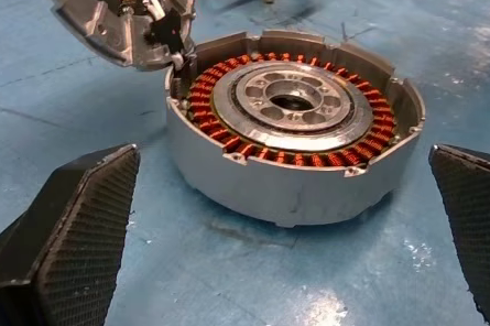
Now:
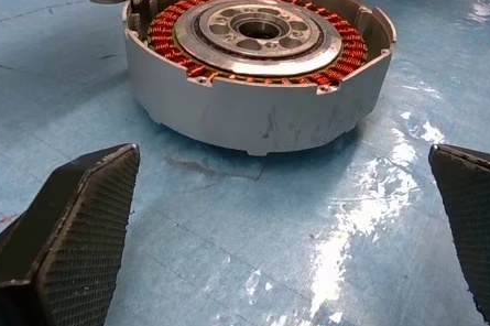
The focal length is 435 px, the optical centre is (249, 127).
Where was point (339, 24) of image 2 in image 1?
[370, 94]
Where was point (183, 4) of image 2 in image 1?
[221, 67]
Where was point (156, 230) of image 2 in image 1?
[200, 300]
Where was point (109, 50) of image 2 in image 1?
[149, 105]
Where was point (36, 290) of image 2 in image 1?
on the gripper
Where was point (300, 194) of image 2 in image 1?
[333, 263]
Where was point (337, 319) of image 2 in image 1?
out of view
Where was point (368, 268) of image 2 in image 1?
out of view
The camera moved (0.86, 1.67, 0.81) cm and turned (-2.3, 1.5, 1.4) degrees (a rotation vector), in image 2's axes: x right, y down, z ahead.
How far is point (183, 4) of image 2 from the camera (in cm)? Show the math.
Same point in image 1: (221, 67)
Lens distortion: small
With the camera's turn undone = (221, 67) rotated by (2.3, -1.5, -1.4) degrees = (208, 50)
Disparity in y = 50 − 4 = 46 px
Pixels from centre = 50 − 127 = -77 px
Depth = (focal length × move down − pixels from centre × move ahead) / disparity = (435 × 1.67 − (-77) × 0.81) / 46 = (726.45 − (-62.37)) / 46 = 788.82 / 46 = 17.1 cm
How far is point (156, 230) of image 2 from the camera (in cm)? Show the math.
Same point in image 1: (200, 300)
Lens distortion: small
With the camera's turn undone = (200, 300) rotated by (2.3, -1.5, -1.4) degrees = (193, 282)
Disparity in y = 282 − 230 = 52 px
Pixels from centre = 282 − 127 = 155 px
Depth = (focal length × move down − pixels from centre × move ahead) / disparity = (435 × 1.67 − 155 × 0.81) / 52 = (726.45 − 125.55) / 52 = 600.9 / 52 = 11.6 cm
